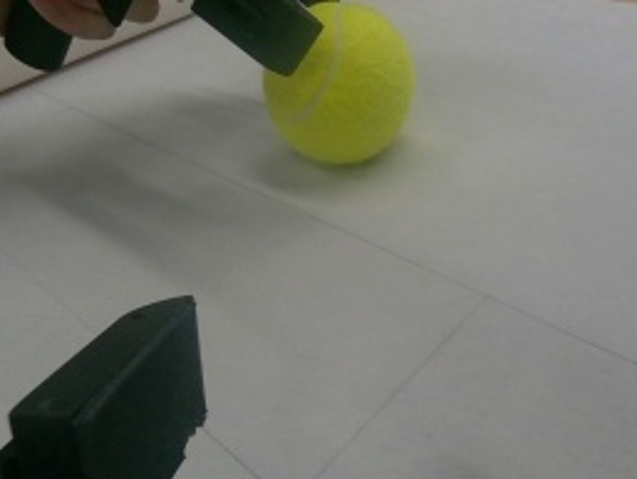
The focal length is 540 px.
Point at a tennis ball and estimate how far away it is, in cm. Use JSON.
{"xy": [340, 105], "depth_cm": 21.2}
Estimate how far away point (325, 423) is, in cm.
15.3
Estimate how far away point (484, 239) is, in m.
0.204
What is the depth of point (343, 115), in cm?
21.4
